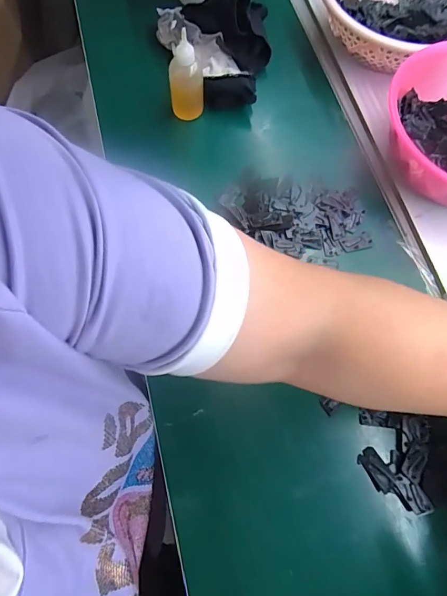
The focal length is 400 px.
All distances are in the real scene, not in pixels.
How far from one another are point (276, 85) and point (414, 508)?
1.573ft

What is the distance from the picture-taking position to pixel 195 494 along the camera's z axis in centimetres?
36.4

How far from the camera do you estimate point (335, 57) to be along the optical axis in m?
0.498

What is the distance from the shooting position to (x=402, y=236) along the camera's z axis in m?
0.440

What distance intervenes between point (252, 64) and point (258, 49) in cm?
1.8

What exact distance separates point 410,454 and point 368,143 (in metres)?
0.354

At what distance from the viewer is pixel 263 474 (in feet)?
1.218

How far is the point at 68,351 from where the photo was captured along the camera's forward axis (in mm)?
189

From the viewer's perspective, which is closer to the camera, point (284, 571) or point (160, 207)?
point (160, 207)

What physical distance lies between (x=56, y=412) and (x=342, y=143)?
0.454 meters

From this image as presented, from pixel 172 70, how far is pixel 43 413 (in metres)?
0.378

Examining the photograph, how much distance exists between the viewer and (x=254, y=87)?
460 mm

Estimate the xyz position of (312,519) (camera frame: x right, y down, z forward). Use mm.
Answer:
(74, 185, 359)

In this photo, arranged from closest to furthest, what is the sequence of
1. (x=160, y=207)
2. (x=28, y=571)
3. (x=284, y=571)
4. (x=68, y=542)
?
(x=160, y=207) < (x=28, y=571) < (x=68, y=542) < (x=284, y=571)

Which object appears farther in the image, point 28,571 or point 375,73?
point 375,73

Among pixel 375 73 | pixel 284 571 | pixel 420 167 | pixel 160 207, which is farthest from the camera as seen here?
pixel 375 73

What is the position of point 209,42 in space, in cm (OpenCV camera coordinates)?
(-1.9, -31.9, 46.8)

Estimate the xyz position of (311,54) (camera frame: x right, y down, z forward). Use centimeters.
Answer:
(11.4, -32.2, 50.2)

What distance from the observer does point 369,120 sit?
0.493 metres

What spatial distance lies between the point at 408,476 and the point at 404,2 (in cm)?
57.0

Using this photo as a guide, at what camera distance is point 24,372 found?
17.4cm

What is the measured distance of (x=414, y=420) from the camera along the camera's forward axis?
0.377 metres

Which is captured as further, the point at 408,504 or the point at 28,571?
the point at 408,504
